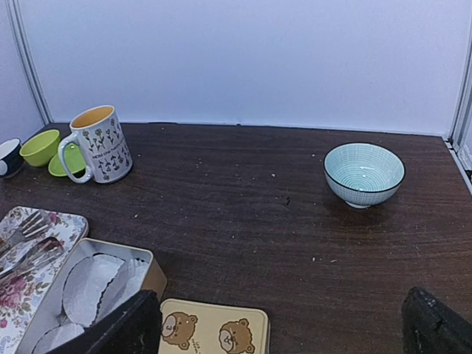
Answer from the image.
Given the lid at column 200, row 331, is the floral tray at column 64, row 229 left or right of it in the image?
Left.
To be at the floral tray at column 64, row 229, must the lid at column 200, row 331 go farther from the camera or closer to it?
Farther.
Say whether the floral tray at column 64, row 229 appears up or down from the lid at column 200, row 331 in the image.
Up.
